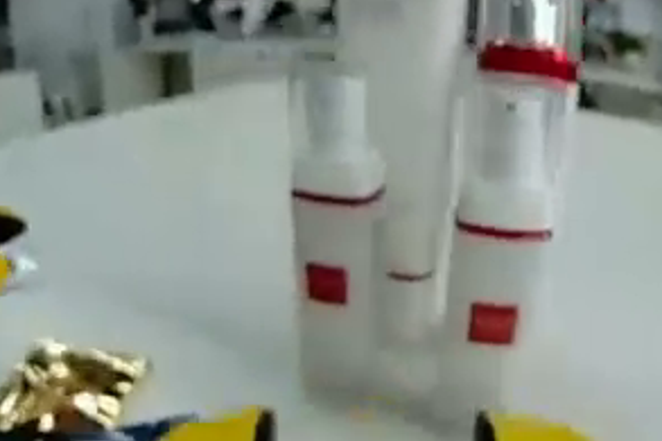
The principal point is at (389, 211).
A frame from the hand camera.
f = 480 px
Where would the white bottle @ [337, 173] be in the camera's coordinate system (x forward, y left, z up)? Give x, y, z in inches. (5.7, 0.5, 0.4)
